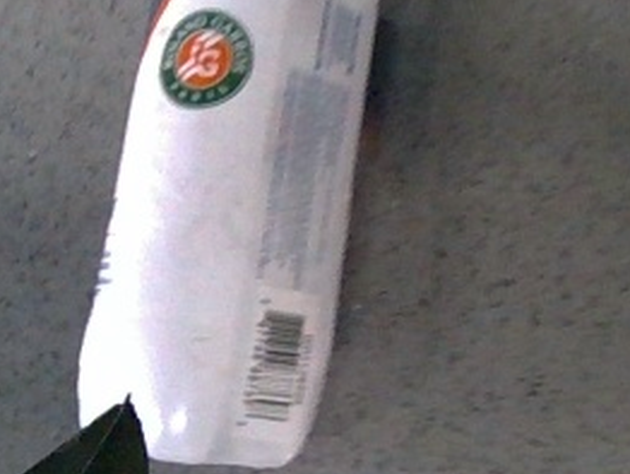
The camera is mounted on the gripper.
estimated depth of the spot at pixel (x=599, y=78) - 30.5cm
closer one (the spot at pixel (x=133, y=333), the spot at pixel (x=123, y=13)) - the spot at pixel (x=133, y=333)
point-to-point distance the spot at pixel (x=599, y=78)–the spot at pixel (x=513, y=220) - 5.5cm
